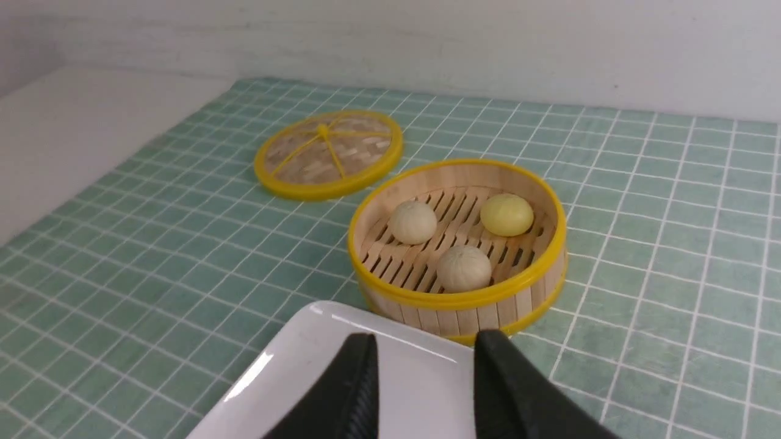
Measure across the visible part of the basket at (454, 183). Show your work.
Real size: about 20.3 cm
Opposite edges: (358, 279), (564, 223)
Size in the image = sqrt((564 - 358)^2 + (279 - 223)^2) = 213 px
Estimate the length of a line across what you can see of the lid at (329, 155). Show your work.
Real size: about 21.9 cm
Opposite edges: (254, 168), (401, 143)
Size in the image = sqrt((401 - 254)^2 + (168 - 143)^2) = 149 px
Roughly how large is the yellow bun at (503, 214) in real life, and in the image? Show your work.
Real size: about 5.4 cm
Opposite edges: (480, 214), (533, 214)
Size in the image = 533 - 480 = 53 px
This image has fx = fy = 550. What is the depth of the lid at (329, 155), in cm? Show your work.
Distance = focal length * real size / size in the image = 550 * 21.9 / 149 = 80.8 cm
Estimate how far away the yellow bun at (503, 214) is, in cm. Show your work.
Distance = focal length * real size / size in the image = 550 * 5.4 / 53 = 56.0 cm
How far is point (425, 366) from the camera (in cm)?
49.9
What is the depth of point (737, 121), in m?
0.71
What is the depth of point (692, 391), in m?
0.45
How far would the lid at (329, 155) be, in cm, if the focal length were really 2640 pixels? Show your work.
Distance = focal length * real size / size in the image = 2640 * 21.9 / 149 = 388.0 cm
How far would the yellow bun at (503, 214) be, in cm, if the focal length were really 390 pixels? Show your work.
Distance = focal length * real size / size in the image = 390 * 5.4 / 53 = 39.7 cm
